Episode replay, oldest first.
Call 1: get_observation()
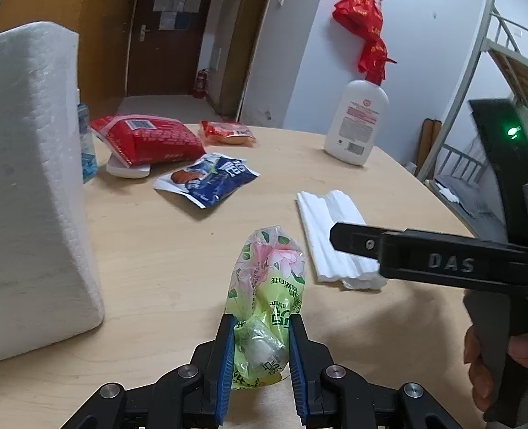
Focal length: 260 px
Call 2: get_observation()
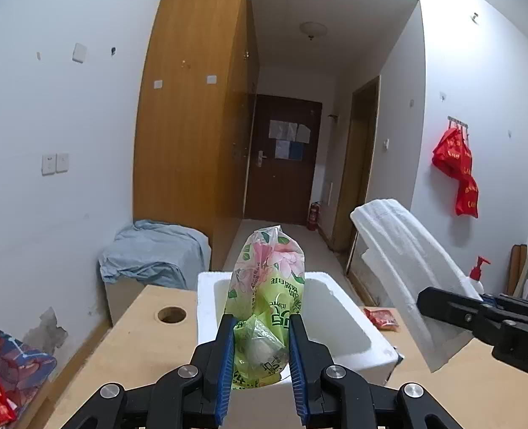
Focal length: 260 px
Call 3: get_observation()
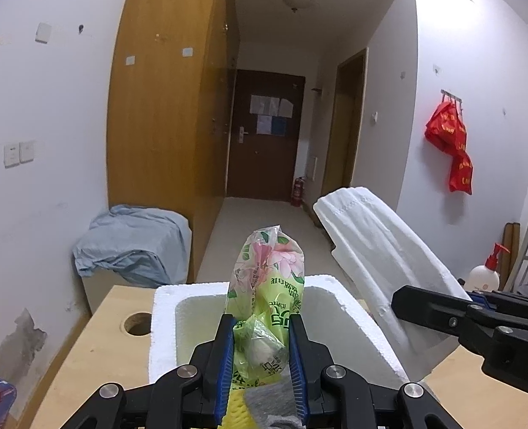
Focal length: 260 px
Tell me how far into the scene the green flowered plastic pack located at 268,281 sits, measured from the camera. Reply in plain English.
The green flowered plastic pack located at 268,281 is at a depth of 119 mm.
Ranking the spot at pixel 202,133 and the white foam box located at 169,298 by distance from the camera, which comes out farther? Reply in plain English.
Seen from the camera, of the spot at pixel 202,133 and the white foam box located at 169,298 the further one is the spot at pixel 202,133.
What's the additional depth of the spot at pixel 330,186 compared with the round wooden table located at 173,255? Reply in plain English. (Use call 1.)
Behind the round wooden table located at 173,255, at a greater camera distance, sits the spot at pixel 330,186, by 149 mm.
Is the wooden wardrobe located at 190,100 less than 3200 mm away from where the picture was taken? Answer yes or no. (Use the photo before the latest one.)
Yes
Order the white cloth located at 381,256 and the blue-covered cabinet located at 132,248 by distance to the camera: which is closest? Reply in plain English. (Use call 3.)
Of the blue-covered cabinet located at 132,248 and the white cloth located at 381,256, the one nearer the lens is the white cloth.
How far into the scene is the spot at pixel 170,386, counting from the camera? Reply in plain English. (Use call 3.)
As far as I can tell, the spot at pixel 170,386 is 63 mm from the camera.
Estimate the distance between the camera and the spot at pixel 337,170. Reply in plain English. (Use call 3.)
The z-distance from the camera to the spot at pixel 337,170 is 2889 mm.
